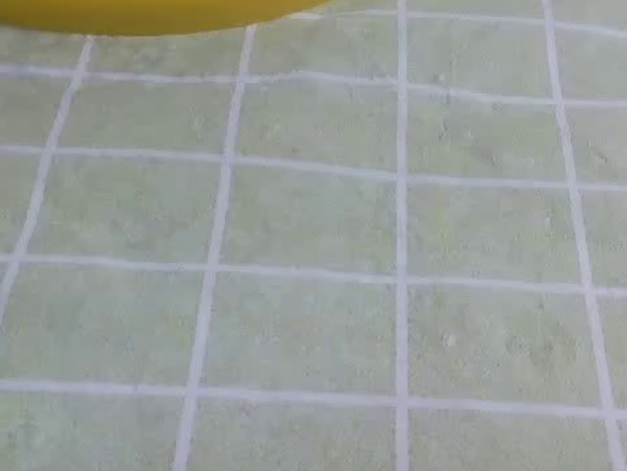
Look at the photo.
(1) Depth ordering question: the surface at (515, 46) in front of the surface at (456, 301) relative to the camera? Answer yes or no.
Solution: No
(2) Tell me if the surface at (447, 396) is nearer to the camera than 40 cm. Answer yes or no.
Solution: Yes
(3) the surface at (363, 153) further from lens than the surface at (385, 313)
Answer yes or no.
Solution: Yes
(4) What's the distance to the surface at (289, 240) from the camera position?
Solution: Approximately 31.3 cm
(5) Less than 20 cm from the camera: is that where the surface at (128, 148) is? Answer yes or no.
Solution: No
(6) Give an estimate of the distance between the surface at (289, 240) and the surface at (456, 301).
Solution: Approximately 4.7 cm
